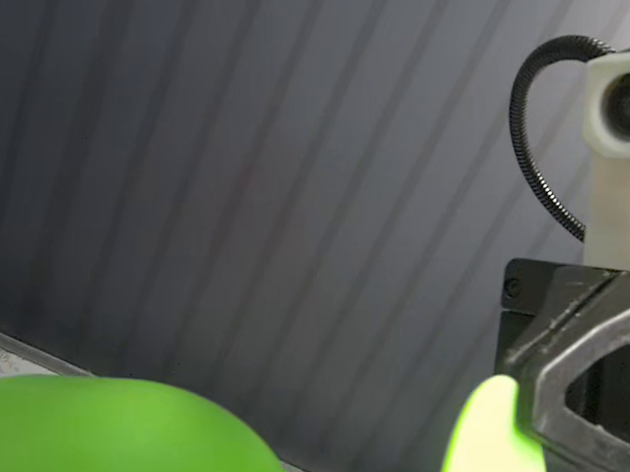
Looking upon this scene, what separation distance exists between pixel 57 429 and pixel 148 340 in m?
0.656

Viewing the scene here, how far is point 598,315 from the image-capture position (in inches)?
5.86

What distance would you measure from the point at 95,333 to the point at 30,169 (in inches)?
7.88

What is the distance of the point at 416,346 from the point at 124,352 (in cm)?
38.1

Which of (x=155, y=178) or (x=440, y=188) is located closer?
(x=440, y=188)

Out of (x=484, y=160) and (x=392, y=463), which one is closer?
(x=484, y=160)

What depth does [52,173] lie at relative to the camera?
2.462 feet

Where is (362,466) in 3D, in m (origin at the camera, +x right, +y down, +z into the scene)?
(0.072, 0.309, 0.792)

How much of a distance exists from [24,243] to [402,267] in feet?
1.495

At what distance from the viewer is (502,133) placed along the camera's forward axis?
0.617m

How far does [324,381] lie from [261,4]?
43.1cm

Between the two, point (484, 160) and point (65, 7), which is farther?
point (65, 7)

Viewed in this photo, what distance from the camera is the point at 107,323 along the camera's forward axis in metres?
0.800

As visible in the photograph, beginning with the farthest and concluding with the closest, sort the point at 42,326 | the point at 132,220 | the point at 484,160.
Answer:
the point at 42,326 → the point at 132,220 → the point at 484,160

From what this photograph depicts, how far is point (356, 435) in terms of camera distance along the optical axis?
77.8cm

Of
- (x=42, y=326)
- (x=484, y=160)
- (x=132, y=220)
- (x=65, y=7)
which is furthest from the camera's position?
(x=42, y=326)

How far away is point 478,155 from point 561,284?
0.479 m

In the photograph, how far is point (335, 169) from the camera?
673mm

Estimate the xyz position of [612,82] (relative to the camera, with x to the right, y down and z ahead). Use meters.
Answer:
(0.101, -0.049, 0.175)

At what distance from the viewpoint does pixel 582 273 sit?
0.593 ft

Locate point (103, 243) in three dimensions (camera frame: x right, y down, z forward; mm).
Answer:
(-240, 12, 764)

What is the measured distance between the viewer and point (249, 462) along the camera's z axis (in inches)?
6.06

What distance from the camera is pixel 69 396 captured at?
17.1 centimetres
